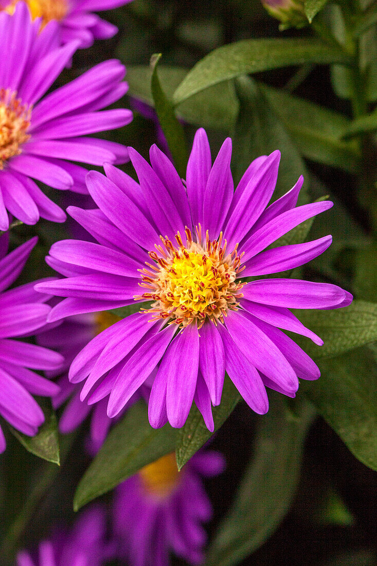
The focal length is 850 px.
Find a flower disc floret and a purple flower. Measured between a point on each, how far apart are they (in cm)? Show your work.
Flower disc floret: pixel (192, 280), depth ~ 10.6 cm
Purple flower: pixel (192, 283), depth ~ 10.6 cm
Difference across the image ~ 0.0 cm
Depth difference = 10.6 - 10.6 = 0.0 cm
Straight-line distance = sqrt(difference across the image**2 + depth difference**2) = sqrt(0.0**2 + 0.0**2) = 0.0 cm
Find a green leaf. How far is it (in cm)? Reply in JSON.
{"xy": [254, 60], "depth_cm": 10.9}
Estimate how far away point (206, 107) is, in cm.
12.5
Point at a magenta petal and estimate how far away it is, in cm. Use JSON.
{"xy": [181, 373], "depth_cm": 9.5}
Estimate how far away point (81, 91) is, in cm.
11.4
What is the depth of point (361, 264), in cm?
11.8
